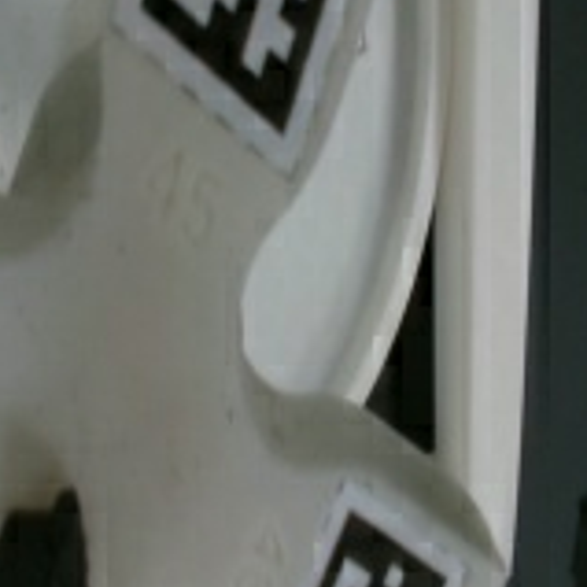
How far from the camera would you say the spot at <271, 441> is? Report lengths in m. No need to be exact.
~0.09 meters
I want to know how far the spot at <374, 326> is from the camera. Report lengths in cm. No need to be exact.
~20 centimeters
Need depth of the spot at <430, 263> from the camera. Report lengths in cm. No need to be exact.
~22 centimeters
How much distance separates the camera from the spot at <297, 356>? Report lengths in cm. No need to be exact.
~21 centimeters
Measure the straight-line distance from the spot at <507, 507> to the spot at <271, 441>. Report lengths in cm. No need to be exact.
~16 centimeters
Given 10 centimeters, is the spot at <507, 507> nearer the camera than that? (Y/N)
N
